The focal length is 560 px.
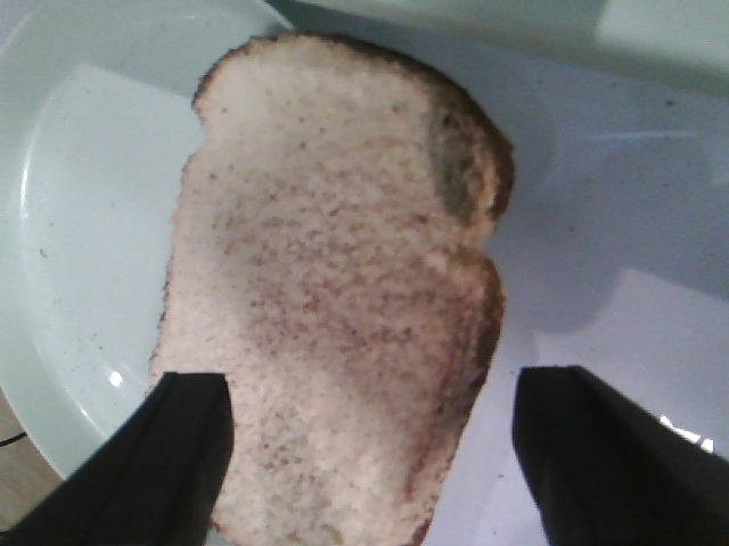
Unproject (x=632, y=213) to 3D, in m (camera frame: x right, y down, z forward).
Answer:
(0.066, -0.011, 0.138)

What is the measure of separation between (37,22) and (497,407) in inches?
7.60

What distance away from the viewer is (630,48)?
8.5 centimetres

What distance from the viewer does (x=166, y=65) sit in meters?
0.19

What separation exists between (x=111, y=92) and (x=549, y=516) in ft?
0.63

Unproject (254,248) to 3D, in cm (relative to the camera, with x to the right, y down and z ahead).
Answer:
(-2.9, -0.3, 15.2)

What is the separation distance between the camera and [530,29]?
0.300ft

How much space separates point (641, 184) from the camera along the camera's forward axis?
0.14m

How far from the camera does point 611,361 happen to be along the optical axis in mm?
144

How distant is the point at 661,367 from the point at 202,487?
0.11 meters

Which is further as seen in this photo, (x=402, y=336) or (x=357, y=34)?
(x=357, y=34)

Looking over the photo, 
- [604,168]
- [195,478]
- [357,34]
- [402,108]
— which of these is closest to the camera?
[195,478]

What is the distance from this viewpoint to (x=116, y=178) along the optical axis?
20.7cm

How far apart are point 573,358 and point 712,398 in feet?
0.10

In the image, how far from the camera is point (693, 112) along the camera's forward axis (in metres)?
0.13

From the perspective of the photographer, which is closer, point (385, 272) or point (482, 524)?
point (385, 272)

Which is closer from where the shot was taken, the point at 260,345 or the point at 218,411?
the point at 218,411

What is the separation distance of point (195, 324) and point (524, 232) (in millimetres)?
101

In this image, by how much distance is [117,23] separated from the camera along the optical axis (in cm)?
18.8

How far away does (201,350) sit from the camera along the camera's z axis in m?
0.17

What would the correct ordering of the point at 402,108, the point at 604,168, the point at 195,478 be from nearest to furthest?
1. the point at 195,478
2. the point at 402,108
3. the point at 604,168

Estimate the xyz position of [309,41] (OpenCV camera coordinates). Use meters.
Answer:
(-0.012, -0.051, 0.131)

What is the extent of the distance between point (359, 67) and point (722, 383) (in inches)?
4.43
